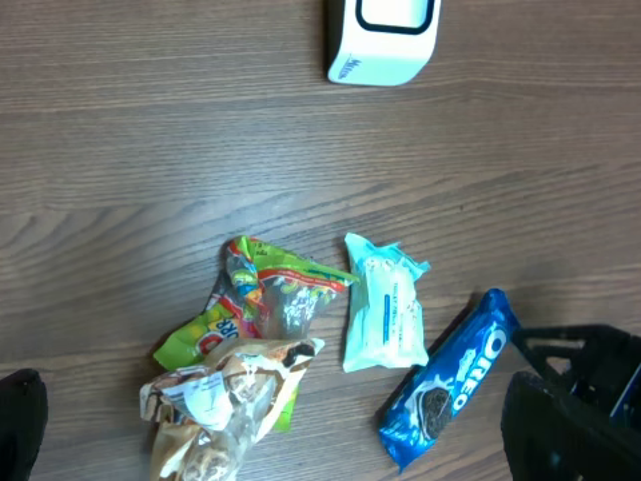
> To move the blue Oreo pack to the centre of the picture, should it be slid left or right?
left
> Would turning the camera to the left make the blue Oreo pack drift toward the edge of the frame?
yes
